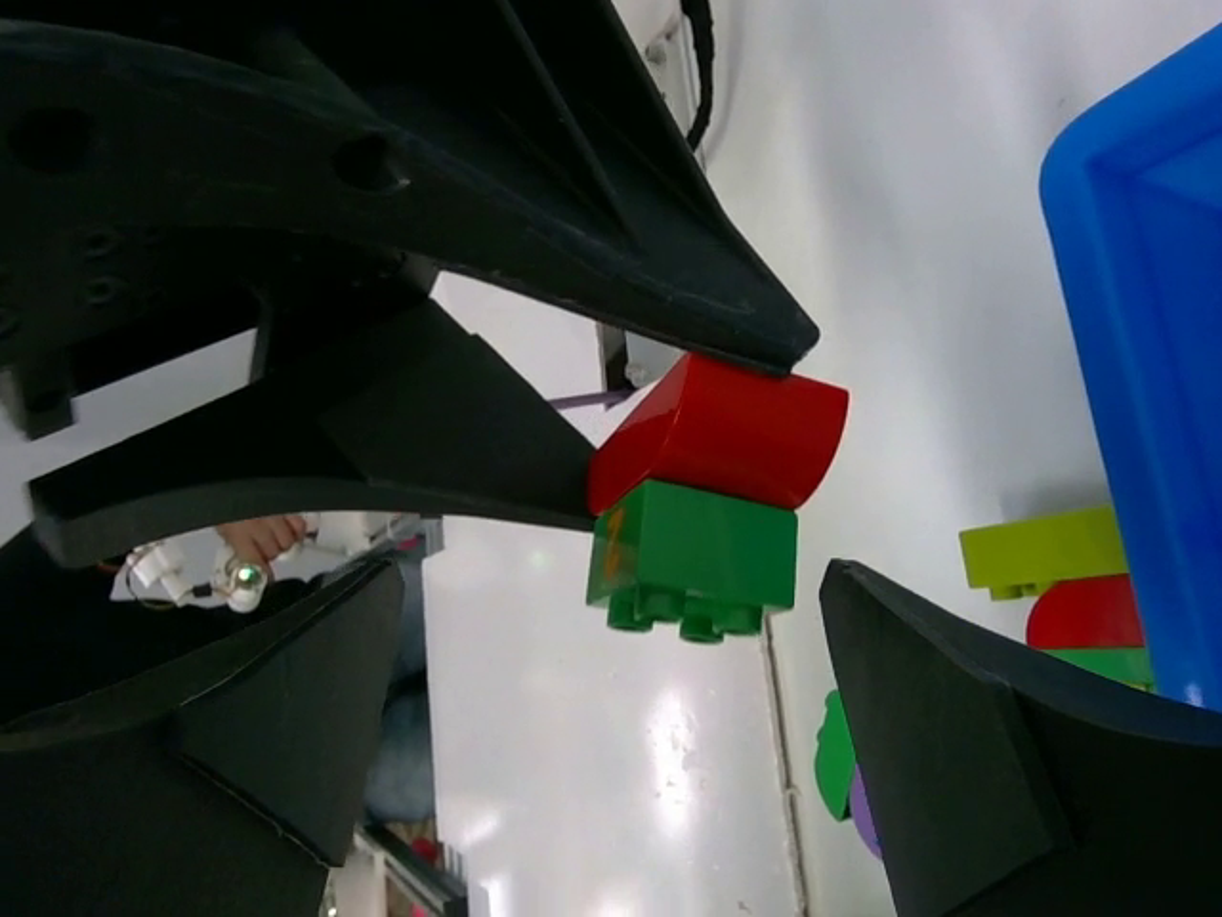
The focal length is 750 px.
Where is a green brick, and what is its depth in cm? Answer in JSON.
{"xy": [701, 562], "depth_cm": 13.4}
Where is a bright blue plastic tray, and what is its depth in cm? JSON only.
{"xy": [1131, 182], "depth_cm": 16.6}
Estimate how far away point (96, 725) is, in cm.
7.0
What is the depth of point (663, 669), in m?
0.442
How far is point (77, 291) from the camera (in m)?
0.109
